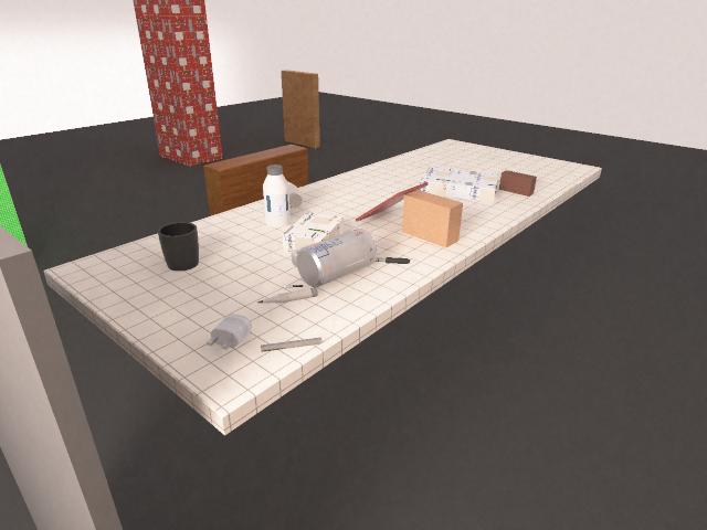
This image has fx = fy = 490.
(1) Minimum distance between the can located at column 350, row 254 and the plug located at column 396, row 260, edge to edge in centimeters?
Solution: 0.9 cm
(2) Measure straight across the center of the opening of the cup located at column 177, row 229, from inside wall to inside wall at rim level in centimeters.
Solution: 5.4 cm
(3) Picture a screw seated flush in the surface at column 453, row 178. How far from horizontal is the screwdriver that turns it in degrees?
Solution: 89°
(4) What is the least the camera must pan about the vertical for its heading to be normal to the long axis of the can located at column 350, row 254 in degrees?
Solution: 42°
